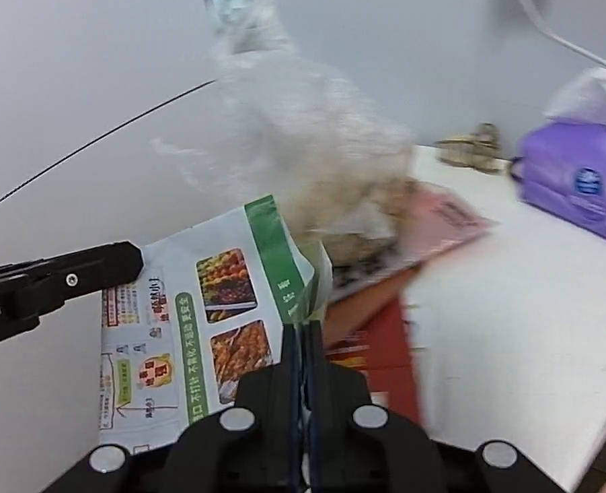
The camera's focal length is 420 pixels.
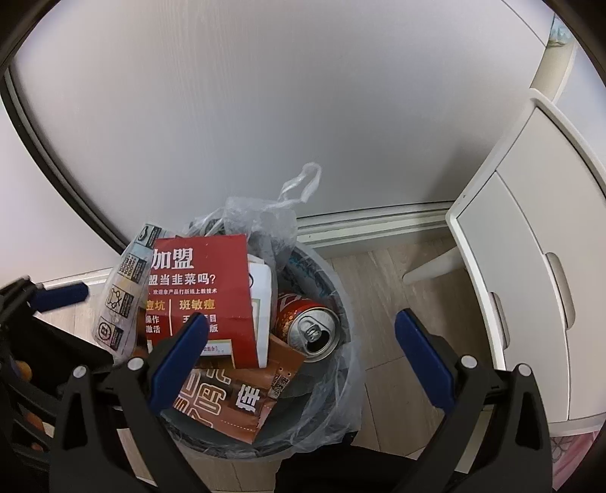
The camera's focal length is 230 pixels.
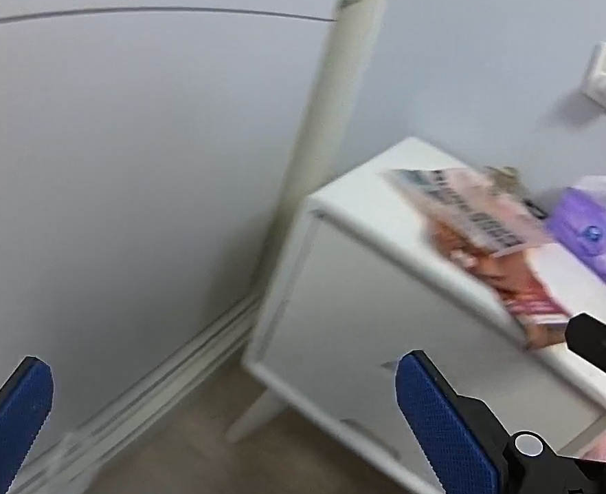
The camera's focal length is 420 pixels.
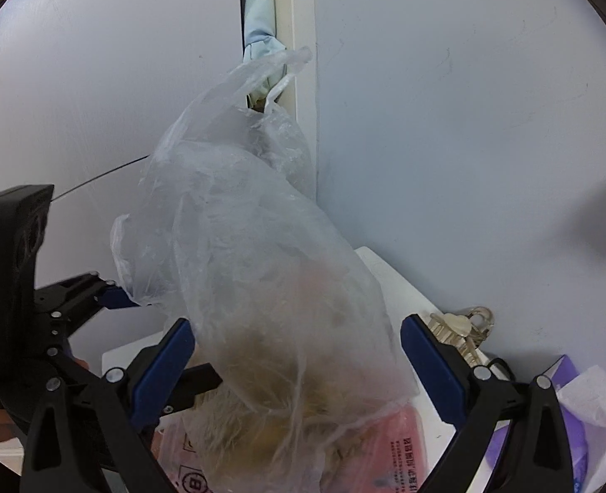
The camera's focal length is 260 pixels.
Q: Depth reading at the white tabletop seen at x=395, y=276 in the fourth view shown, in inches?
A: 11.0 in
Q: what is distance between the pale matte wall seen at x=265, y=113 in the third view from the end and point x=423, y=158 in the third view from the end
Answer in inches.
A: 10.9 in
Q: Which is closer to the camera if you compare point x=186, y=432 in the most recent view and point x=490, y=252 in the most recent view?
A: Point x=186, y=432 in the most recent view
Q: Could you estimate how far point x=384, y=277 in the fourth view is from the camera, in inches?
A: 11.0 in
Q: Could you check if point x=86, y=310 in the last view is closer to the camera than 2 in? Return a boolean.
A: False
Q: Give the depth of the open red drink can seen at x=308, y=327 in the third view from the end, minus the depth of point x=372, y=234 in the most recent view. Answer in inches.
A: -4.4 in
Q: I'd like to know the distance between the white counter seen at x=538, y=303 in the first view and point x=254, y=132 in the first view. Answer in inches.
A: 10.0 in
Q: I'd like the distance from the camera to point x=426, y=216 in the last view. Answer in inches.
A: 9.1 in
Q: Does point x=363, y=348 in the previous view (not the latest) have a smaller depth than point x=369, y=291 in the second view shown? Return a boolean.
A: True
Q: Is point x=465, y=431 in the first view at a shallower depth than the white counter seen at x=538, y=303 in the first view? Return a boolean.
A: True
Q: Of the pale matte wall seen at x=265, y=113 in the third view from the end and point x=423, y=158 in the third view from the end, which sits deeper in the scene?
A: Point x=423, y=158 in the third view from the end
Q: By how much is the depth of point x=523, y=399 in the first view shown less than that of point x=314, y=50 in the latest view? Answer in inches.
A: 2.3 in
